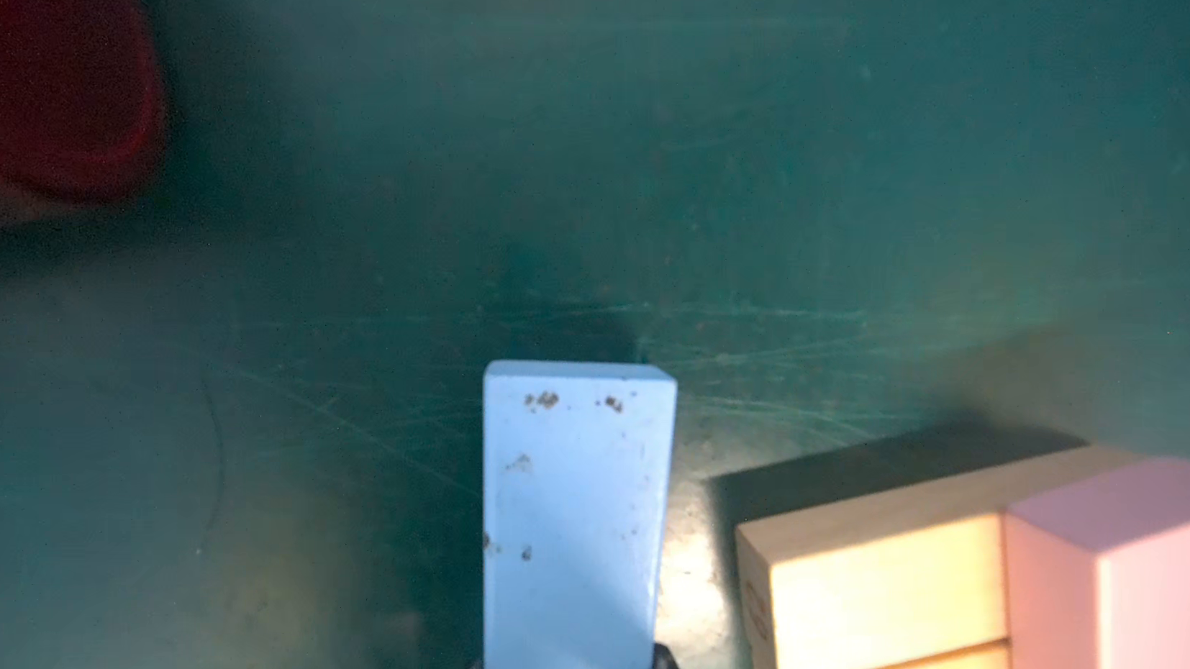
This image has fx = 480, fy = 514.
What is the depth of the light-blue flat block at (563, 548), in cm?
7.8
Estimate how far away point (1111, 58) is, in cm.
8.1
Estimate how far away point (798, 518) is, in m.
0.093
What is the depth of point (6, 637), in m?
0.088
